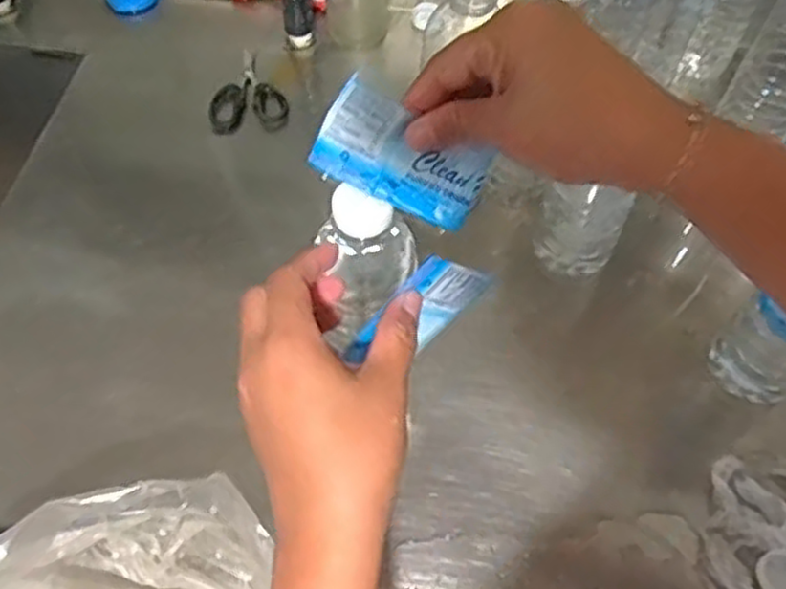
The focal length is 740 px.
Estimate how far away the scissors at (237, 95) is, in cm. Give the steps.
Edge pixels: (247, 50), (216, 134)
Actual span across the view ≈ 8.4 cm
Span in the image = sqrt((247 - 216)^2 + (134 - 50)^2) = 90 px
Distance from the camera = focal length * actual span / span in the image = 740 * 8.4 / 90 = 69.1 cm
